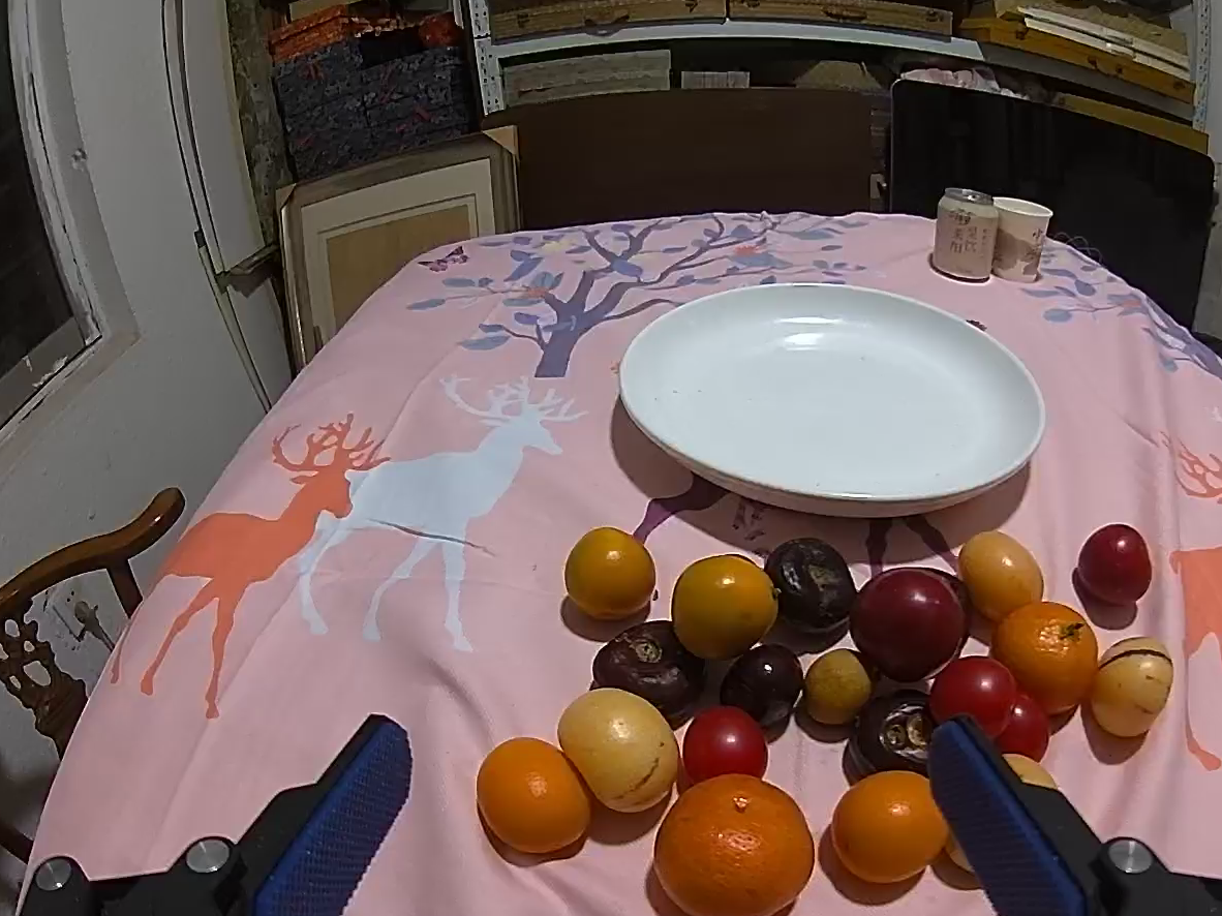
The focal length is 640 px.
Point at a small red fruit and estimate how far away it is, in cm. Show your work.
Location: (725, 744)
Opposite edges: (683, 747), (765, 739)
Span in the image = √((765 - 683)² + (747 - 739)²) = 82 px
Actual span ≈ 2.8 cm
Depth = focal length · actual span / span in the image = 640 · 2.8 / 82 = 21.9 cm
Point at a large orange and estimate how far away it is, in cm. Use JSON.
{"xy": [735, 848], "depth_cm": 15.9}
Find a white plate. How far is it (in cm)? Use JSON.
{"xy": [833, 398], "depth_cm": 38.6}
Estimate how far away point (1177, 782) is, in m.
0.180
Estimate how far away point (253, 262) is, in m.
1.244
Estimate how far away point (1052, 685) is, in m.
0.202
